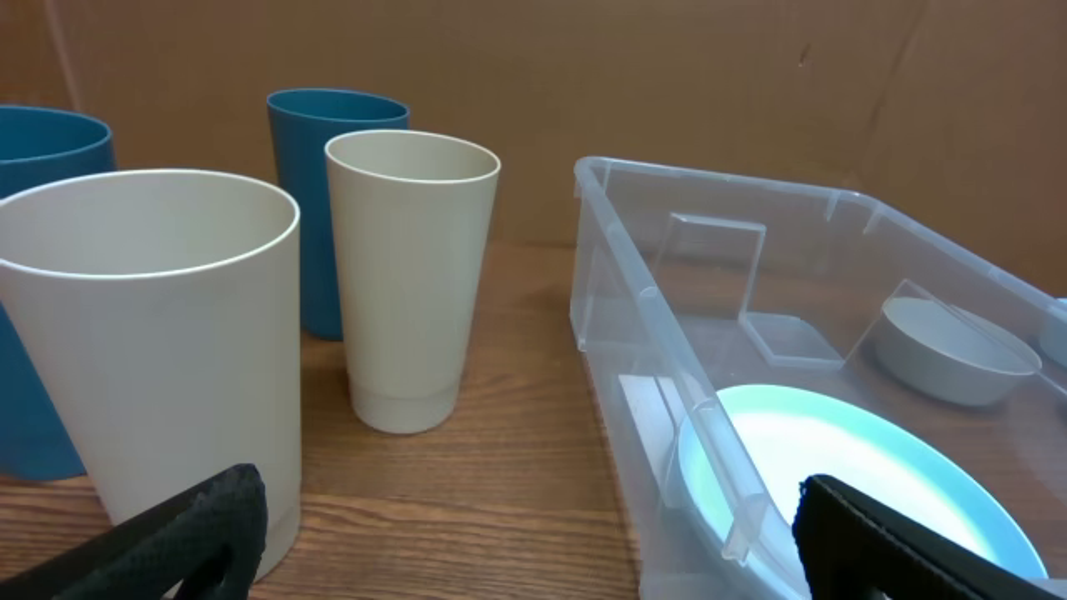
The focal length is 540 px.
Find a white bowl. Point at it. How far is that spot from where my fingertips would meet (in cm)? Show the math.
Where the fingertips would meet: pixel (530, 493), depth ≈ 9.5 cm
White bowl: pixel (957, 357), depth ≈ 38.1 cm
Forward = object depth − fingertip depth = 38.1 − 9.5 = 28.6 cm
Right of the fingertips ≈ 30.1 cm
Down from the fingertips ≈ 0.6 cm
Distance = √(forward² + right² + down²) = √(28.6² + 30.1² + 0.6²) = 41.5 cm
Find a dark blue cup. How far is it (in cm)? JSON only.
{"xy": [54, 140], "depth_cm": 26.4}
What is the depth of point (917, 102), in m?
0.560
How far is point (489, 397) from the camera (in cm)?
37.7
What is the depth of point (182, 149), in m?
0.558
